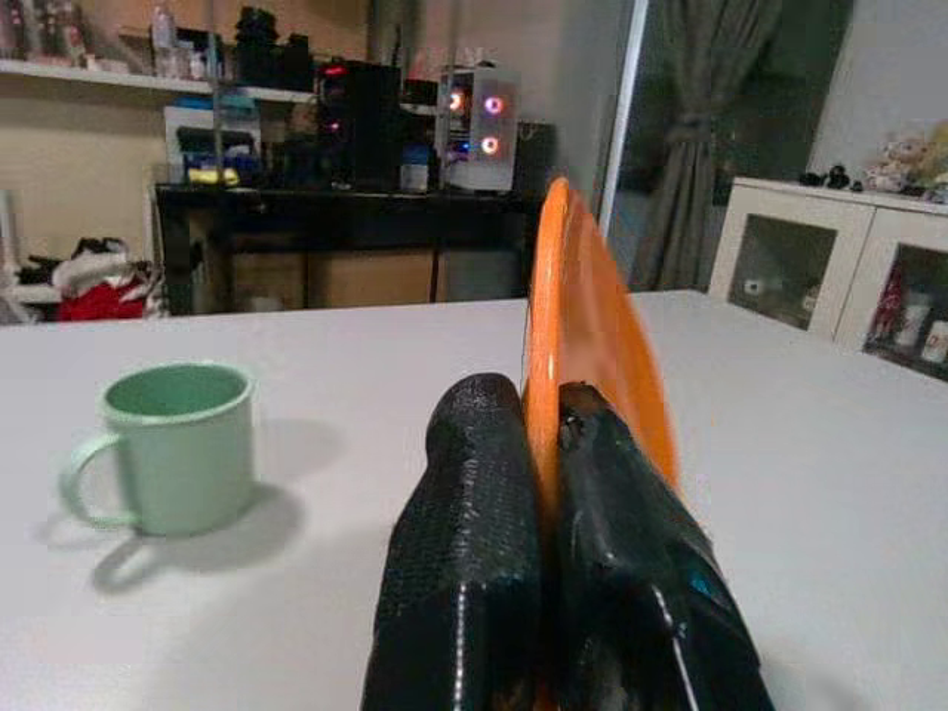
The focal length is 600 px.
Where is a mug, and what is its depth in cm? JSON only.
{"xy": [179, 436], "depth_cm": 33.4}
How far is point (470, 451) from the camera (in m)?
0.07
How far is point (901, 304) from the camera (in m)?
1.12
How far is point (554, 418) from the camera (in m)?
0.08
